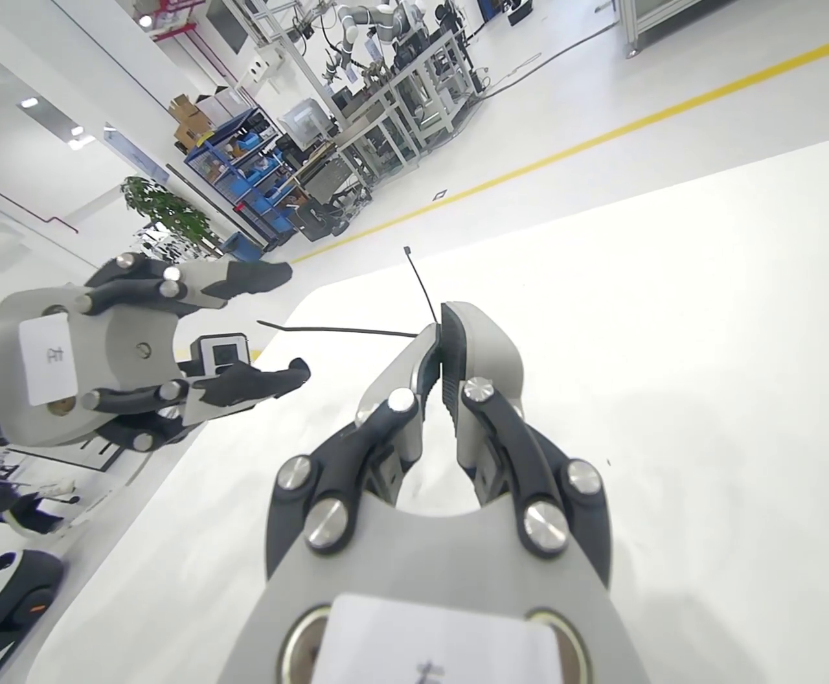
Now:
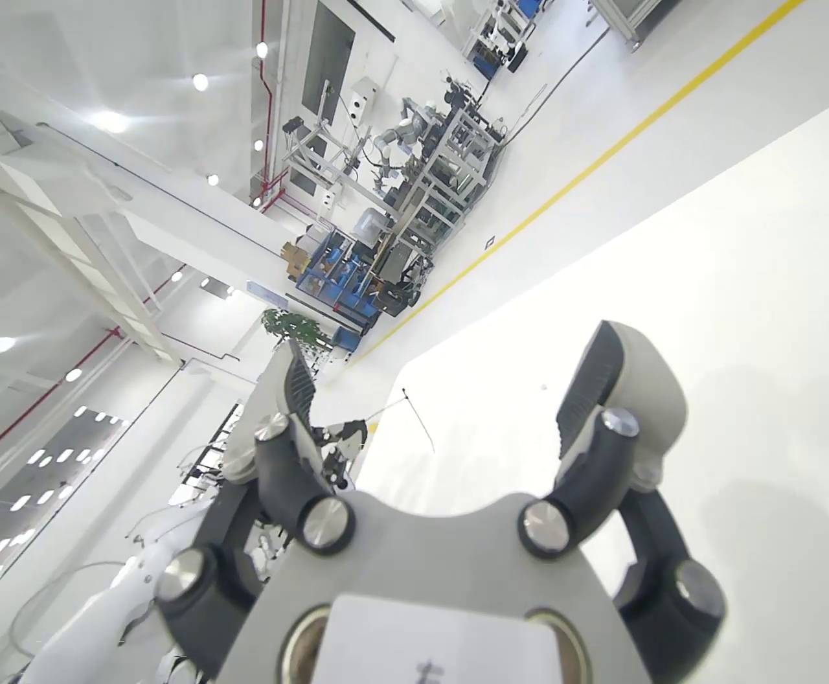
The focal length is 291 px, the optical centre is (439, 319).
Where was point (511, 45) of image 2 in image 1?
out of view
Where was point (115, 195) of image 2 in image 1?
out of view
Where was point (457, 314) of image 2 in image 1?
[385, 258]
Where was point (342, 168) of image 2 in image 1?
[288, 28]
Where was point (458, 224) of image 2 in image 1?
[411, 164]
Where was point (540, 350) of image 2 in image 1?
[515, 299]
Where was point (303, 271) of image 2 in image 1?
[199, 144]
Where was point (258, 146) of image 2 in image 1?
out of view
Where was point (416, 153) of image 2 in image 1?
[387, 58]
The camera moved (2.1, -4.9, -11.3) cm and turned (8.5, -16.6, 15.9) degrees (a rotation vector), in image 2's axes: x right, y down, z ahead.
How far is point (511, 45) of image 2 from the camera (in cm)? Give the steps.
Match in image 1: out of view, so can't triangulate
Depth by eye: about 631.5 cm
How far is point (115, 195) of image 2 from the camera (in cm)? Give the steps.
Match in image 1: out of view, so can't triangulate
Depth by eye: about 457.5 cm
